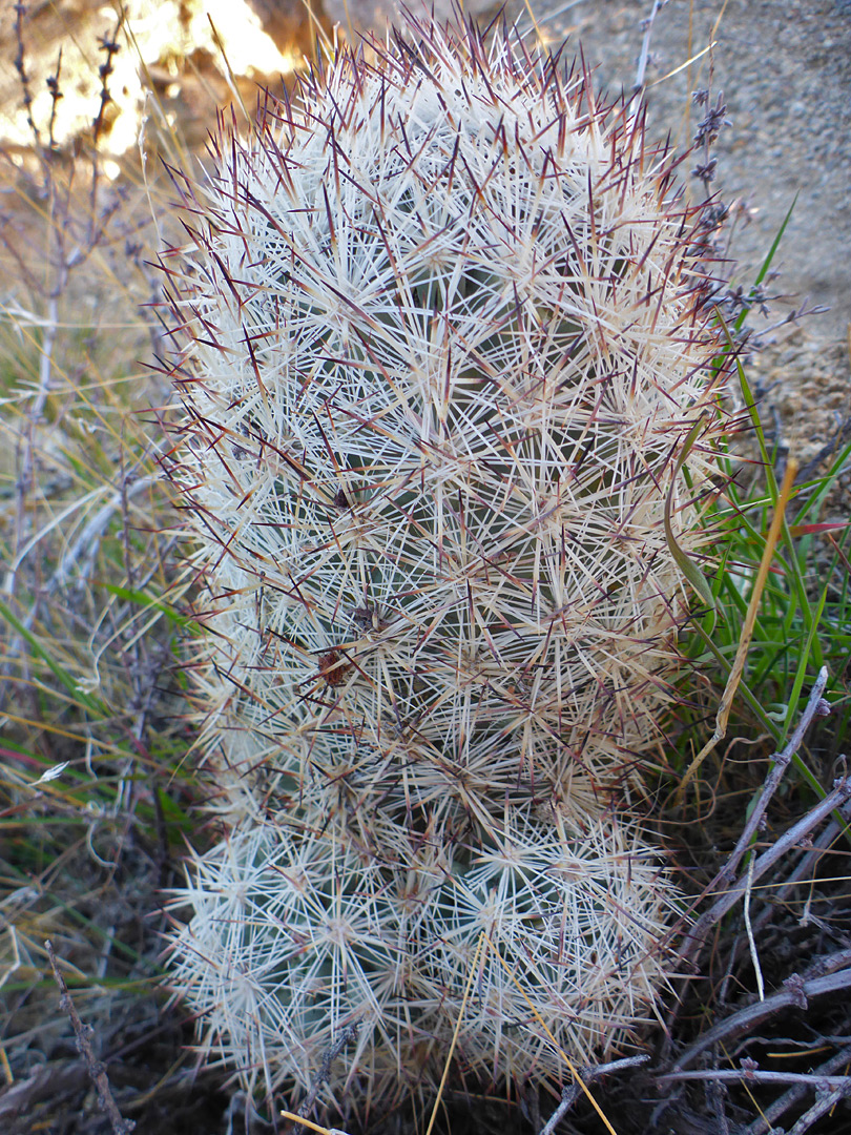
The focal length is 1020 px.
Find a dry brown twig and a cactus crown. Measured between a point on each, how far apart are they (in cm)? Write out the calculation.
Dry brown twig: pixel (753, 825), depth ≈ 14.4 cm
Cactus crown: pixel (437, 531), depth ≈ 13.3 cm
Offset across the image ≈ 6.1 cm
Depth offset = 14.4 − 13.3 = 1.1 cm
Total distance = √(offset across the image² + depth offset²) = √(6.1² + 1.1²) = 6.2 cm
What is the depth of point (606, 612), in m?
0.143
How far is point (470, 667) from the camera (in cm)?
14.0
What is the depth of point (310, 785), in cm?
15.8
